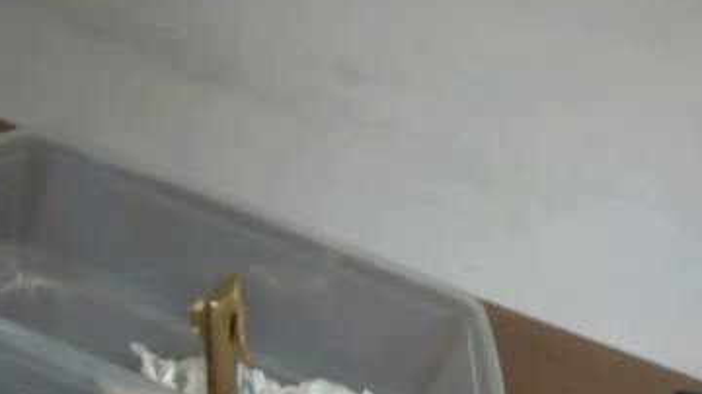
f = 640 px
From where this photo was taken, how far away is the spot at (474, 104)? About 23.6 in.
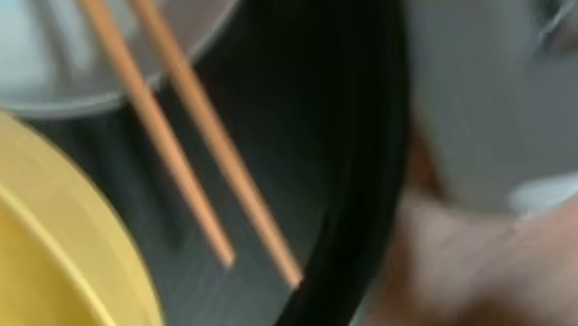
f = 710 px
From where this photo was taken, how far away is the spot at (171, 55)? About 9.9 in.
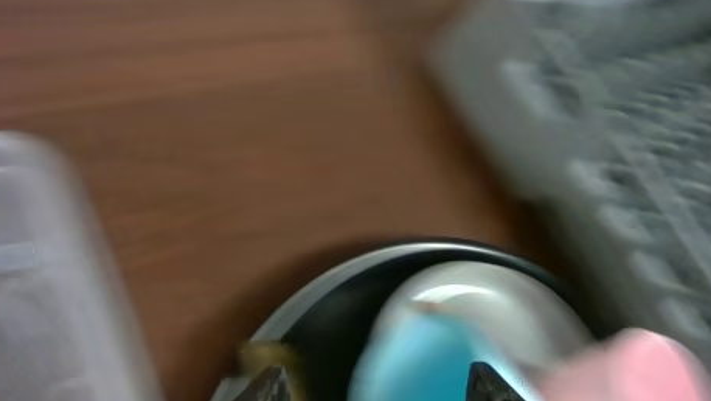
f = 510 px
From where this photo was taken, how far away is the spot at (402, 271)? About 13.0 in.
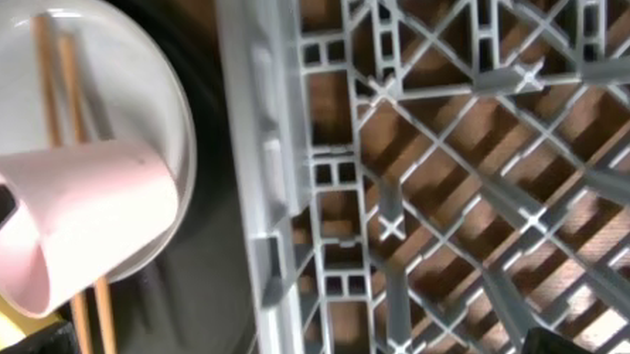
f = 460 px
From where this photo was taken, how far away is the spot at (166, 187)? About 10.6 in.
